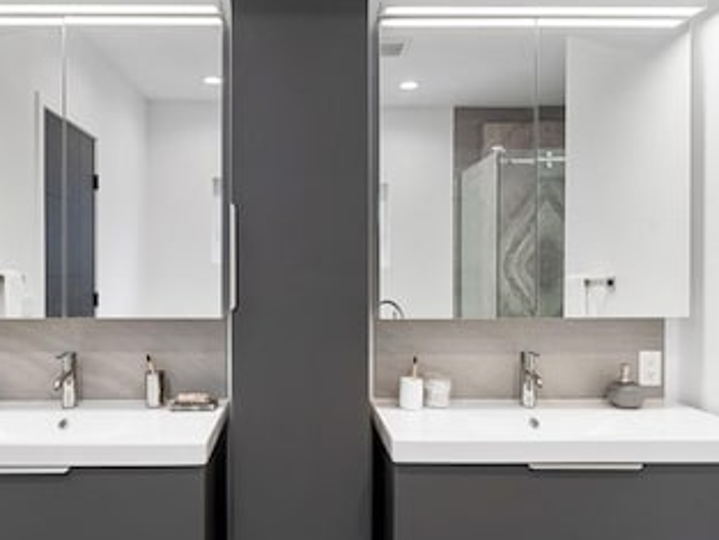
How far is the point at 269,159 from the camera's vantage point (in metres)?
1.84

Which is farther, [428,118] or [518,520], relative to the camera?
[428,118]

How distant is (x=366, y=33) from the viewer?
1.85m

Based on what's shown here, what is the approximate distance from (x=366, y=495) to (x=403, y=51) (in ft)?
4.44

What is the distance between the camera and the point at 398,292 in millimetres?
2121

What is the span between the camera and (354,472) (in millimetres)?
1865

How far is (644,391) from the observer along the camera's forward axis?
2309 millimetres

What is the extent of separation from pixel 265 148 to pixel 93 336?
35.6 inches

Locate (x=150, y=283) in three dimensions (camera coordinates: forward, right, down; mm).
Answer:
(2026, -672, 45)

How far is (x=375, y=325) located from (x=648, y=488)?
92cm

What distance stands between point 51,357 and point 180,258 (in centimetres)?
58

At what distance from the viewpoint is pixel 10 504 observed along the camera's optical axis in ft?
5.24

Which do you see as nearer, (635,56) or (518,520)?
(518,520)

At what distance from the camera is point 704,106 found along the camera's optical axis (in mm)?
2168

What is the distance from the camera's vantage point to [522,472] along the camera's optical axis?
1.74 meters

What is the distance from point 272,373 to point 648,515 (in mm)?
1056

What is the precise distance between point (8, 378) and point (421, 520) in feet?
4.68

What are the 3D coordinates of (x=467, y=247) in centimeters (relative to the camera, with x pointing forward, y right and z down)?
(211, 33, -7)

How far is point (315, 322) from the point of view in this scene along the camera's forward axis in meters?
1.86

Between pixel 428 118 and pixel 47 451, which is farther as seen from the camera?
pixel 428 118

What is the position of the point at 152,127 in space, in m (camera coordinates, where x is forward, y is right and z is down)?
(2.03, -0.66, -0.45)
